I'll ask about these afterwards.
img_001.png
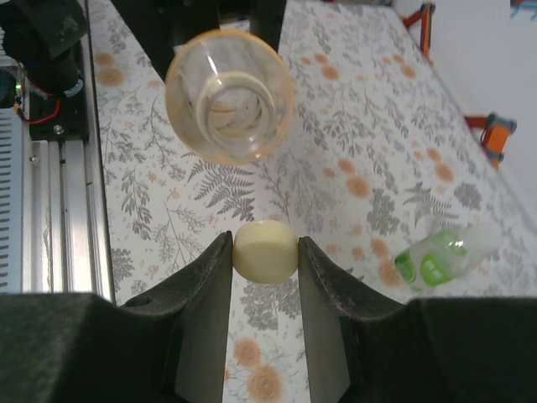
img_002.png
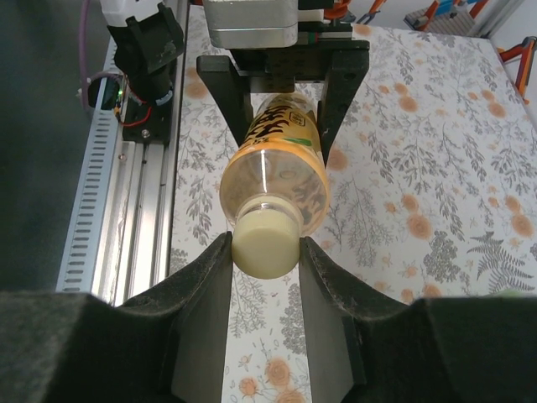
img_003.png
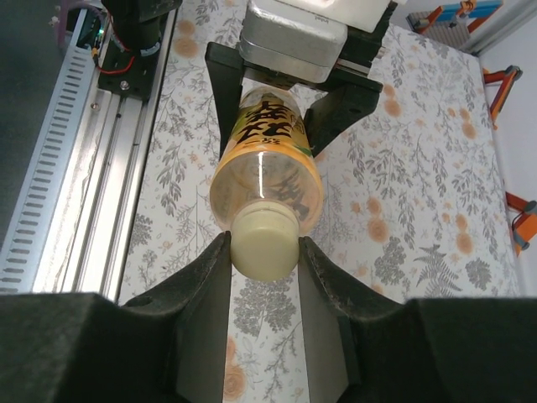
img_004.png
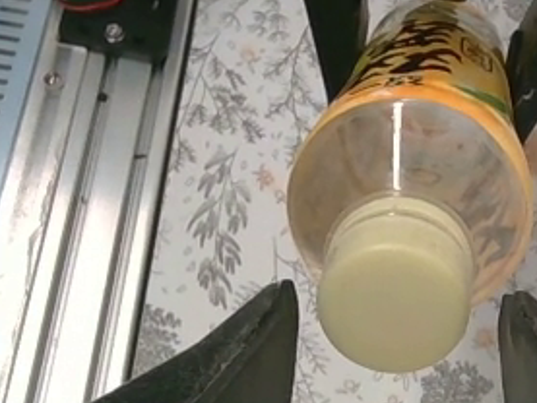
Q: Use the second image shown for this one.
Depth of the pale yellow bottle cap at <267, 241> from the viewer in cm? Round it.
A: 13
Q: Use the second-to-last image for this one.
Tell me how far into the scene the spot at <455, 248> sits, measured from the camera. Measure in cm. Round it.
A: 60
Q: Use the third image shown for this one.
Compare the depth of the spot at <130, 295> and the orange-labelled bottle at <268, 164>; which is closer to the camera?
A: orange-labelled bottle at <268, 164>
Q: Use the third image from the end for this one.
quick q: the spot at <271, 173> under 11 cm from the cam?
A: no
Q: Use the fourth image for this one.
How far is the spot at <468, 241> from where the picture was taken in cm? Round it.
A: 15
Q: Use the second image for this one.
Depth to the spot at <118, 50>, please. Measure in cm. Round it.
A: 44
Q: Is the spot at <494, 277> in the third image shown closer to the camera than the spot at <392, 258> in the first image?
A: no
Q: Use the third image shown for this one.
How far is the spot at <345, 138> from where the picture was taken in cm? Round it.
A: 59
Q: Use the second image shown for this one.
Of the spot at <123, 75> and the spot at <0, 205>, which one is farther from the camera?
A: spot at <123, 75>
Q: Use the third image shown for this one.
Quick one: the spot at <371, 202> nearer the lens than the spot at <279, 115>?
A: no
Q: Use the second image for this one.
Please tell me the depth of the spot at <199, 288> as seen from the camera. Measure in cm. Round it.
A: 9
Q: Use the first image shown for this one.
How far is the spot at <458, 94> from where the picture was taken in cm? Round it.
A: 75
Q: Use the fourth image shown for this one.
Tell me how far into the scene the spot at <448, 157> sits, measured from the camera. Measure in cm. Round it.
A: 17
